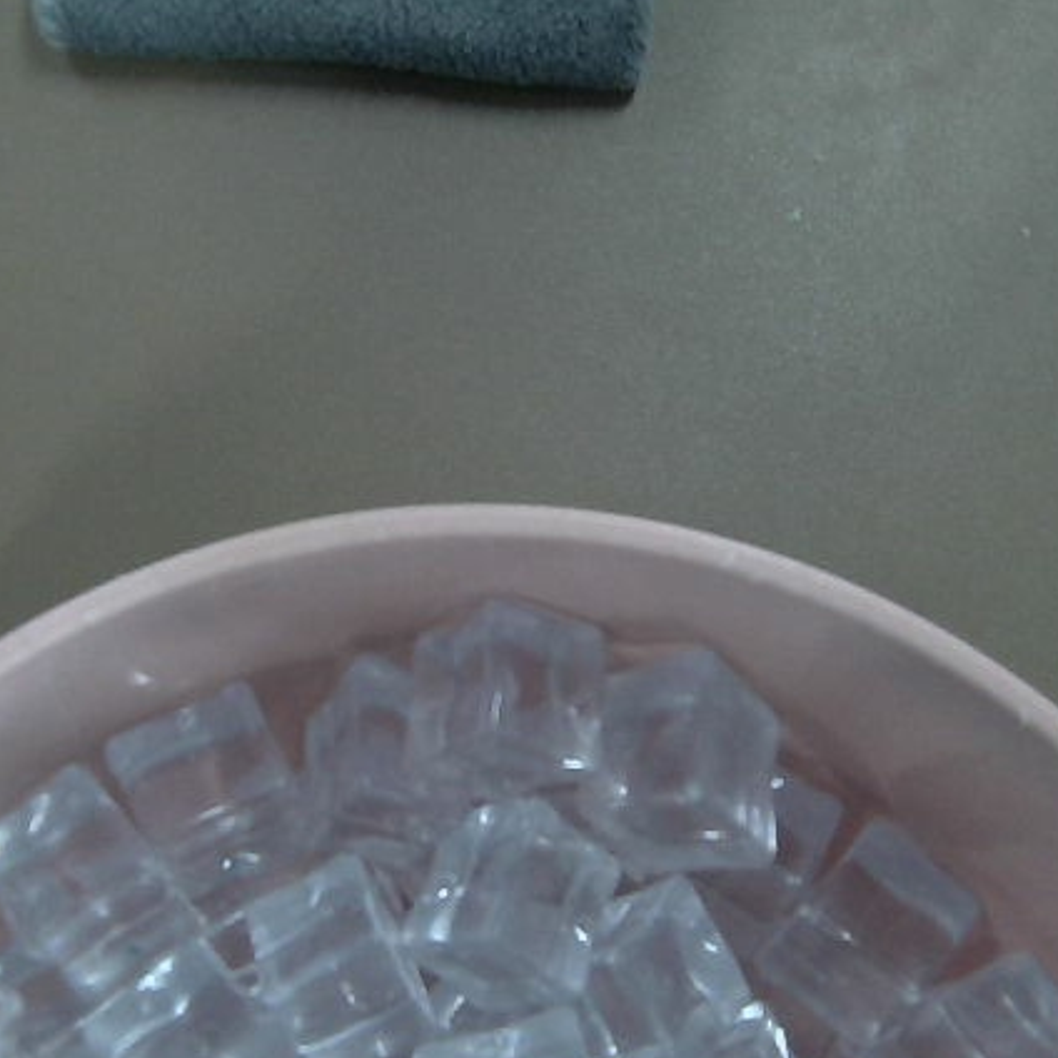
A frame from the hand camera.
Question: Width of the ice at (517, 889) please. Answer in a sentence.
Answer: The ice at (517, 889) measures 2.5 cm across.

